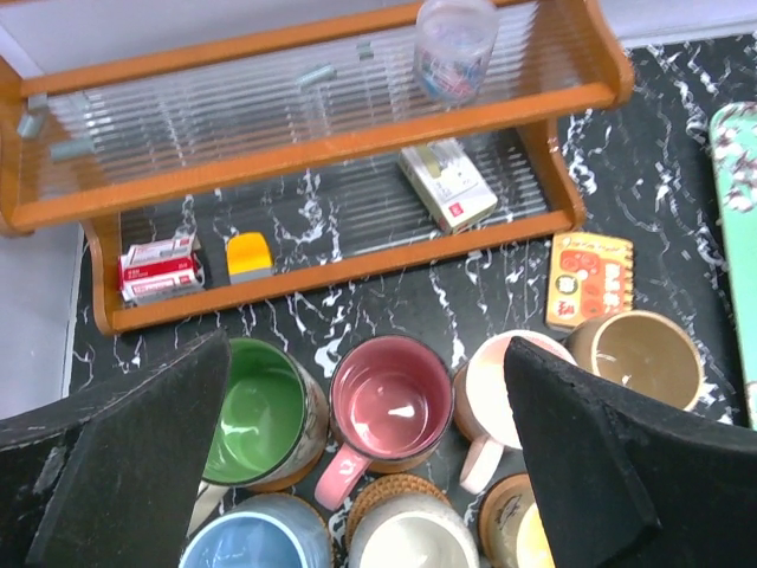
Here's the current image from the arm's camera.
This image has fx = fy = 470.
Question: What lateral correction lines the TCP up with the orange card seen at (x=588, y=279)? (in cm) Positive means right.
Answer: 21.9

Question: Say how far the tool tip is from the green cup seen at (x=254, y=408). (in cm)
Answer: 30.6

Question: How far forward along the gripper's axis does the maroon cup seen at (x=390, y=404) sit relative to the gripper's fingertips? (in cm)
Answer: 10.9

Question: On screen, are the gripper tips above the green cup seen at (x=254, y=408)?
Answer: yes

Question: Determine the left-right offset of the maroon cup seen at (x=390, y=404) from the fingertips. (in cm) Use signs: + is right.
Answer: 2.0

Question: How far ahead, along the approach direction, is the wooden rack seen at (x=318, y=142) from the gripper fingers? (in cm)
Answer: 23.1

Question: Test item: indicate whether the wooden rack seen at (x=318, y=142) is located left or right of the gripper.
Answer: left

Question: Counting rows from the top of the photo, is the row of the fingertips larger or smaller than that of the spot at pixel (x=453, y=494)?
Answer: smaller

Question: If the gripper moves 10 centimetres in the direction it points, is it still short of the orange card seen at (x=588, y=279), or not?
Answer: yes

